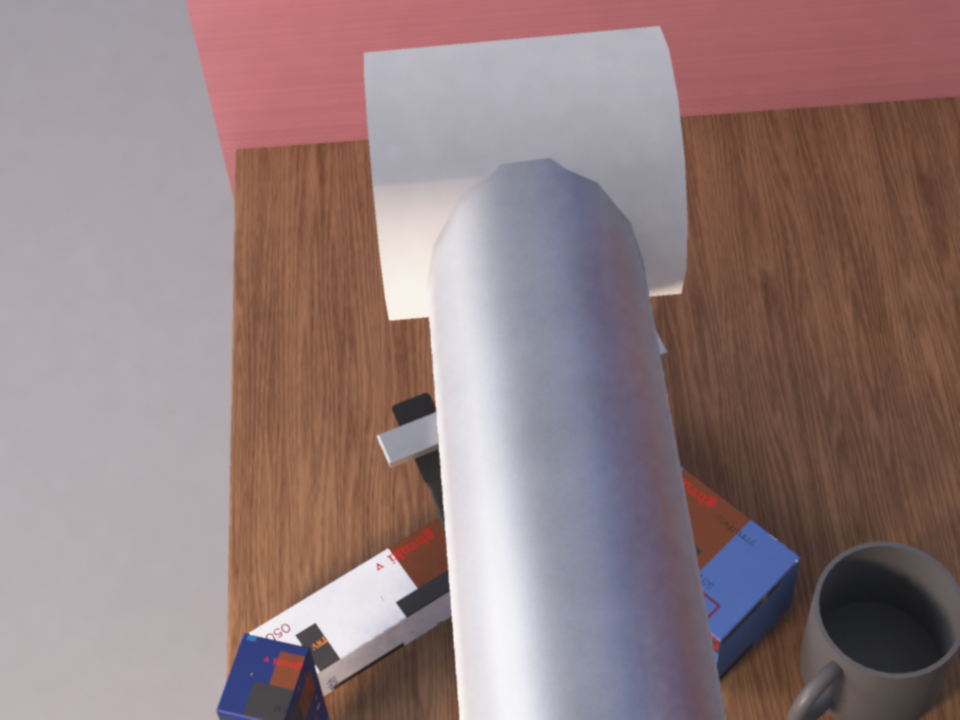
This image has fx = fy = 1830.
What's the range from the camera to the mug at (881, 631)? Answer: 45 inches
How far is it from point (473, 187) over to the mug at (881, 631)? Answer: 25 inches
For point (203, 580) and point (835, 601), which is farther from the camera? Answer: point (203, 580)
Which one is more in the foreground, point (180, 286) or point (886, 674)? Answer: point (886, 674)
